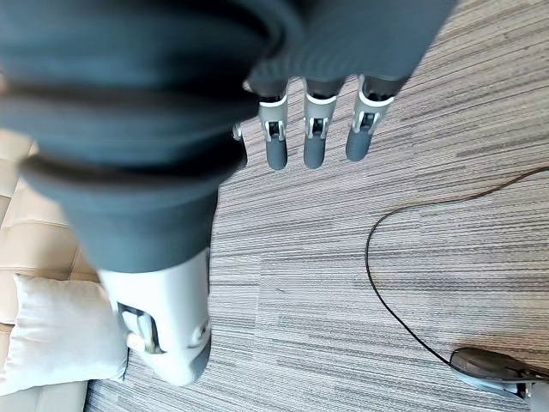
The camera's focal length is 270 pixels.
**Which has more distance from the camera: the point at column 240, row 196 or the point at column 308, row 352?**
point at column 240, row 196

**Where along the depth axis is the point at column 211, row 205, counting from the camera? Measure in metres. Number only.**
0.073

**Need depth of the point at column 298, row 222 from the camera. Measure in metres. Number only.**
0.850

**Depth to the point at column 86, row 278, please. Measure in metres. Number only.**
1.230

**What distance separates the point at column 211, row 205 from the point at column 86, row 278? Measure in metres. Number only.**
1.421

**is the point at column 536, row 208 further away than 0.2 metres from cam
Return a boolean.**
true

